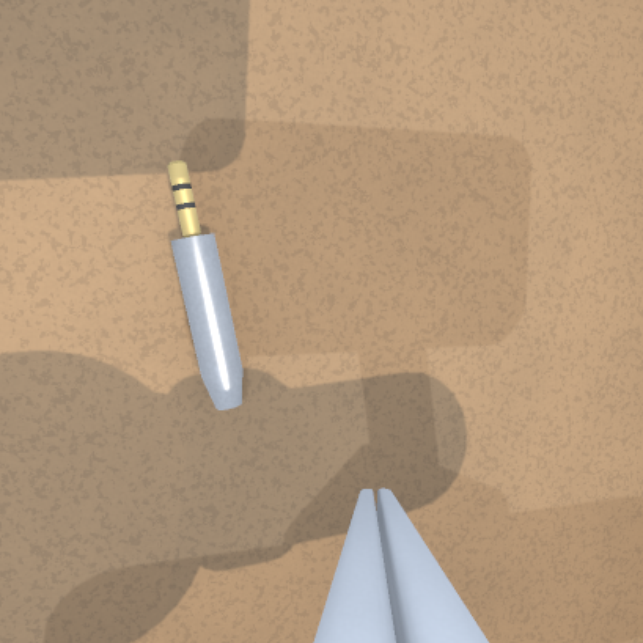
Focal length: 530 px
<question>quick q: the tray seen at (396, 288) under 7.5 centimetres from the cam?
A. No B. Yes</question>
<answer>A</answer>
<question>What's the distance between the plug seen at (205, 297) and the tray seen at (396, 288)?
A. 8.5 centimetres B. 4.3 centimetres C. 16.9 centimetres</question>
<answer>B</answer>
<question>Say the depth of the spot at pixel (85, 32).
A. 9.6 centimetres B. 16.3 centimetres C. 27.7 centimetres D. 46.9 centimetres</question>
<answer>A</answer>
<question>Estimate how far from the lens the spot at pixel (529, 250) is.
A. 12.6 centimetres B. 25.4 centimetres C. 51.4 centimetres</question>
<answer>A</answer>
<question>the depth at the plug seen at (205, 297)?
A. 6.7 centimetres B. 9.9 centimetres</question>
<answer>B</answer>
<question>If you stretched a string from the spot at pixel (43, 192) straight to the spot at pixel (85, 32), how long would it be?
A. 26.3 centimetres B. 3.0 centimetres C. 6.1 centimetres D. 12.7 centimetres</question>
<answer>B</answer>
